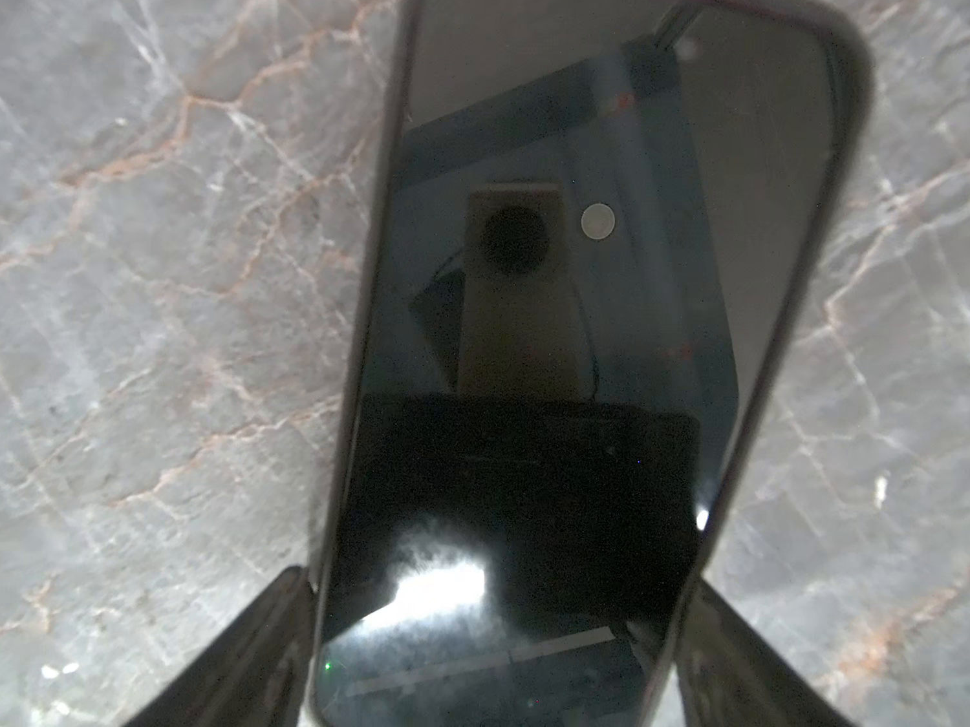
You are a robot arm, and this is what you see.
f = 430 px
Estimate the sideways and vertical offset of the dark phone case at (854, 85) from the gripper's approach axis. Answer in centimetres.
It's 6.2 cm to the right and 9.1 cm up.
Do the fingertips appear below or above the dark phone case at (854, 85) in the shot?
In the shot, the fingertips are below the dark phone case at (854, 85).
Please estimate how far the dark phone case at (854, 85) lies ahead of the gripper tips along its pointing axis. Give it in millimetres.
Still 25 mm.
